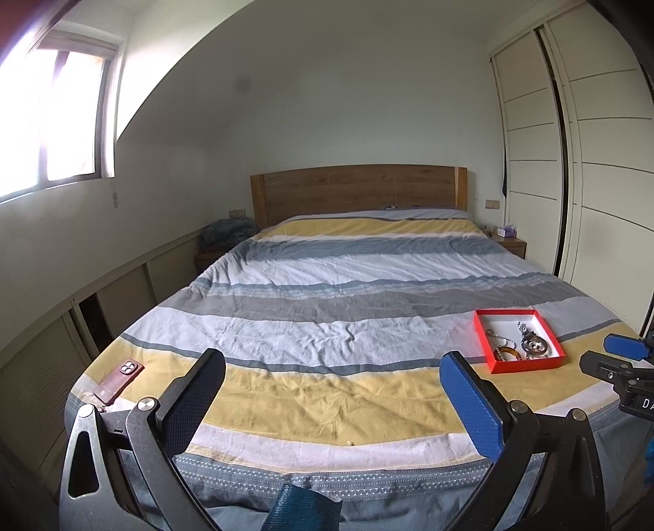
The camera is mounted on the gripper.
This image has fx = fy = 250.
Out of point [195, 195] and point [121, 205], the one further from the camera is point [195, 195].
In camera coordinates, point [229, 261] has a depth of 46.2 inches.
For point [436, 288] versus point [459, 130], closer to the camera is point [436, 288].
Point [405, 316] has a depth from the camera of 26.2 inches.
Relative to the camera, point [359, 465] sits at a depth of 11.4 inches.
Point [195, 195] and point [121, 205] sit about 33.1 inches from each other.
